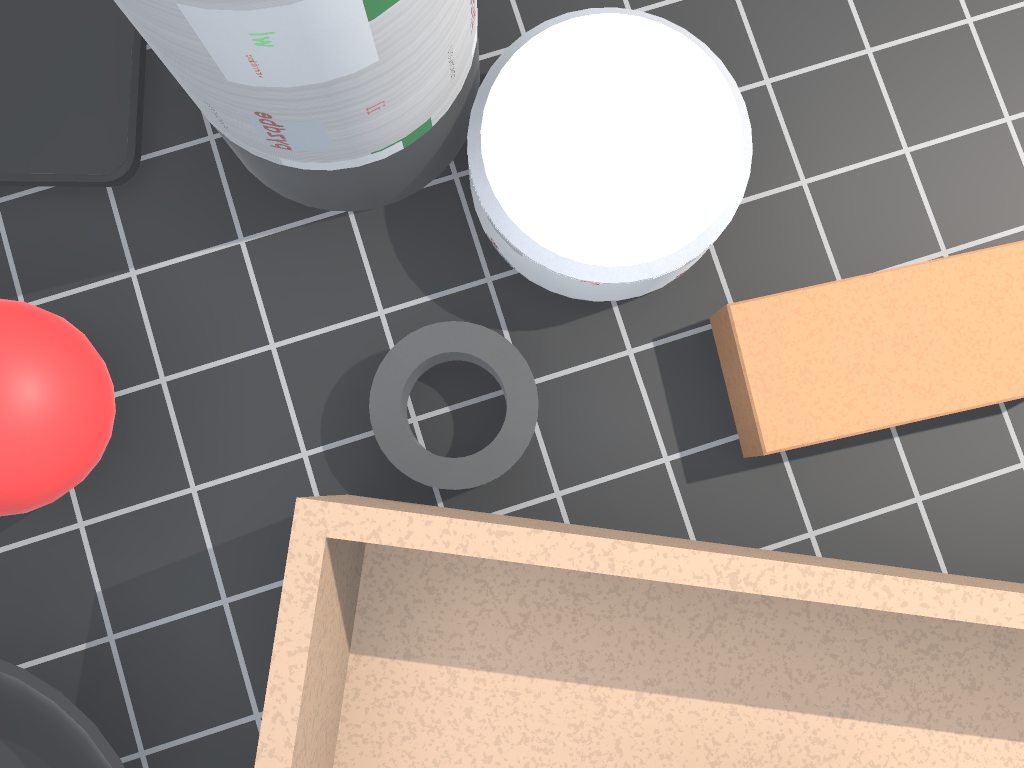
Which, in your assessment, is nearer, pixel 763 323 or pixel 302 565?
pixel 302 565

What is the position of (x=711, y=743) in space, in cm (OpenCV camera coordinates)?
(6.1, 11.0, 28.4)

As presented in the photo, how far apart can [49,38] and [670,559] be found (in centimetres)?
25.5

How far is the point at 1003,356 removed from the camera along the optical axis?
277mm

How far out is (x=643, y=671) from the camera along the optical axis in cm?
28.6

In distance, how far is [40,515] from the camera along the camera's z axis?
291 mm

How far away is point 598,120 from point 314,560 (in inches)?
5.87

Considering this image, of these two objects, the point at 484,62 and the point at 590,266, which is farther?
the point at 484,62

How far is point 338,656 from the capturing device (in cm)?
26.3

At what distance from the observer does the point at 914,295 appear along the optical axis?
27.8cm

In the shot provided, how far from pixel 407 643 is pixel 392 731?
2.7 cm

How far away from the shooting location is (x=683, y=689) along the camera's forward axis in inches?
11.23

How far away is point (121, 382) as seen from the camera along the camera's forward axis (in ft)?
0.97

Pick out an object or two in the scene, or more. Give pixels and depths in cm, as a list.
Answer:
- can (607, 153): 27.0 cm

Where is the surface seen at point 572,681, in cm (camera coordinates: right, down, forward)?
(1.9, 9.2, 28.5)

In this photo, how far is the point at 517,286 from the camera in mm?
301

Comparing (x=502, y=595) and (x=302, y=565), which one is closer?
(x=302, y=565)
